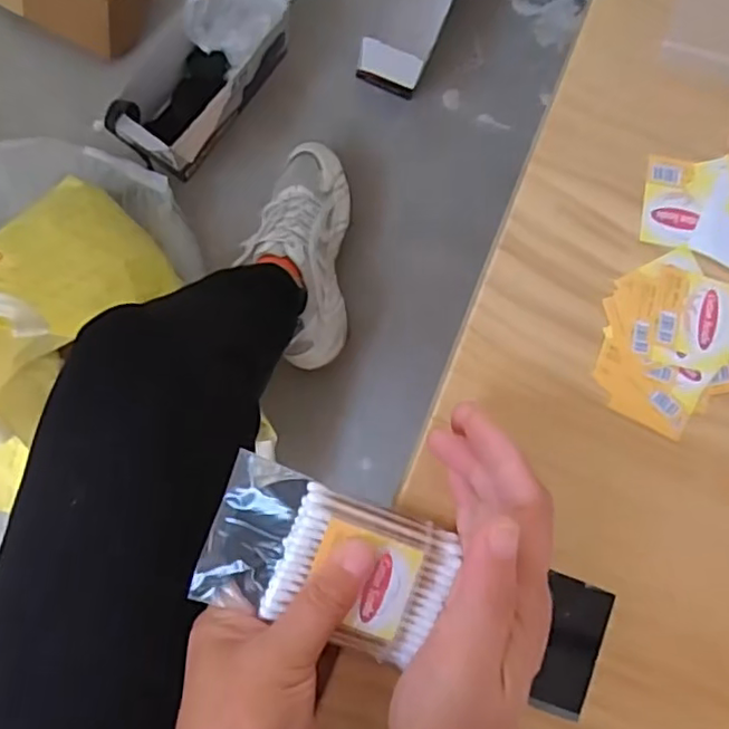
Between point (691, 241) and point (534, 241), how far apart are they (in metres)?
0.079

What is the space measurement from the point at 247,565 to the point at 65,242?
435 millimetres

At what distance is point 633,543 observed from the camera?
0.313m

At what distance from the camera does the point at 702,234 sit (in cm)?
32.4

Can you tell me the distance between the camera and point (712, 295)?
1.058 feet

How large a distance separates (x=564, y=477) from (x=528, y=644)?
0.324 feet

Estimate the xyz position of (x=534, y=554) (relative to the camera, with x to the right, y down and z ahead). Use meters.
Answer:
(0.061, 0.068, 0.236)

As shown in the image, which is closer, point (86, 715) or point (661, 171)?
point (86, 715)

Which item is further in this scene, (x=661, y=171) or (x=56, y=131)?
(x=56, y=131)

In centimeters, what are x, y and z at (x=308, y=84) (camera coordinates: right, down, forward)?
(-7.1, -35.5, 84.8)

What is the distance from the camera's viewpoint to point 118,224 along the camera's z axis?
25.85 inches

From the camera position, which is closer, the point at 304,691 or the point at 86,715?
the point at 304,691

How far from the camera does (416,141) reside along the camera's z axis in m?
0.880

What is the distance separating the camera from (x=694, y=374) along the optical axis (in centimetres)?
31.7

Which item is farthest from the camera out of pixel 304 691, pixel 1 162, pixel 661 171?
pixel 1 162

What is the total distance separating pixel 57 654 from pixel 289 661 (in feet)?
0.433

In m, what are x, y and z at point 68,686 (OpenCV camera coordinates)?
(-0.136, 0.148, 0.299)

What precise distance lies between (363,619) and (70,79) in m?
0.773

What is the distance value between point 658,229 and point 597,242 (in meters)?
0.033

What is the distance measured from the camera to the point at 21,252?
22.23 inches

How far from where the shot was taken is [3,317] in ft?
1.499

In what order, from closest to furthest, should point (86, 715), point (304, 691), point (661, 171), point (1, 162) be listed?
point (304, 691), point (86, 715), point (661, 171), point (1, 162)

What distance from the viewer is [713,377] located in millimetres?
319
